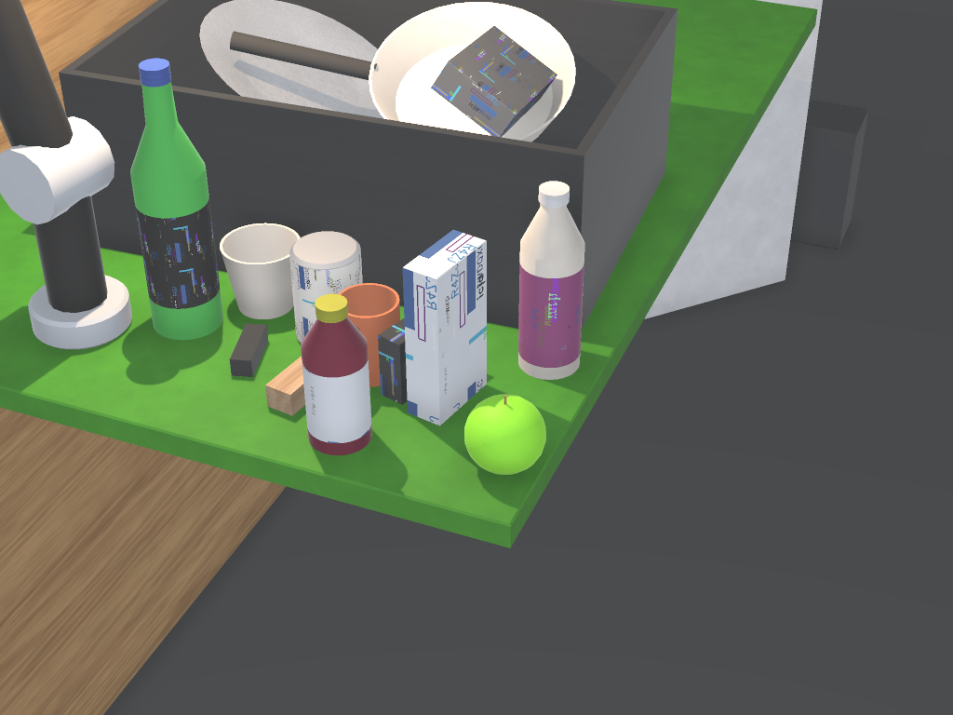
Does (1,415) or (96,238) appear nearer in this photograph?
(96,238)

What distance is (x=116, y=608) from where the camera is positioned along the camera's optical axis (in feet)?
7.87

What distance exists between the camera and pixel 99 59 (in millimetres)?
1714

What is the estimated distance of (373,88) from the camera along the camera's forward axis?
5.747 feet

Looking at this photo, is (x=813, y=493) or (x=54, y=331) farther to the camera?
(x=813, y=493)

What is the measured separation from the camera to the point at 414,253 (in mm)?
1635

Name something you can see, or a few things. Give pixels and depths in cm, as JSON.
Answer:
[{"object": "box", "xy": [445, 326], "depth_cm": 144.4}]

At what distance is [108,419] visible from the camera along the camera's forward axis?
1.52m

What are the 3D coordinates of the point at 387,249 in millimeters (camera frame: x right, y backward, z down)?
(-96, -1644, -118)

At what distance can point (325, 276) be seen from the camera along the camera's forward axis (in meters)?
1.55

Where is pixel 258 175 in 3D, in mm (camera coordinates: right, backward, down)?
(-237, -1648, -198)

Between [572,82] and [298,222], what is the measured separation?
35.6cm

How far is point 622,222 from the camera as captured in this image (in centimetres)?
173.5

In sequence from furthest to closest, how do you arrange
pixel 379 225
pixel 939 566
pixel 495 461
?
1. pixel 939 566
2. pixel 379 225
3. pixel 495 461

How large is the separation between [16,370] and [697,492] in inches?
63.02

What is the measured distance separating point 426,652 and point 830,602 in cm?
70.9

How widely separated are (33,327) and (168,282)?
165 mm

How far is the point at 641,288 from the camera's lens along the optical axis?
67.28 inches
